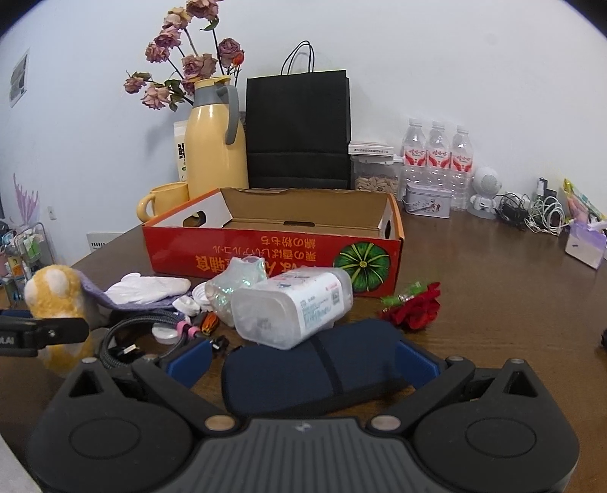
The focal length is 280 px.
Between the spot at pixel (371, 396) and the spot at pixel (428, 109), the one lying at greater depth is the spot at pixel (428, 109).
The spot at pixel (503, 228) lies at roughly 53.6 cm from the camera.
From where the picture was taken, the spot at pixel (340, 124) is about 55.7 cm away.
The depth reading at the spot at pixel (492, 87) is 49.4 cm.
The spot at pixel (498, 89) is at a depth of 49.0 cm.
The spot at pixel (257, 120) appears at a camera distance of 60.4 cm.
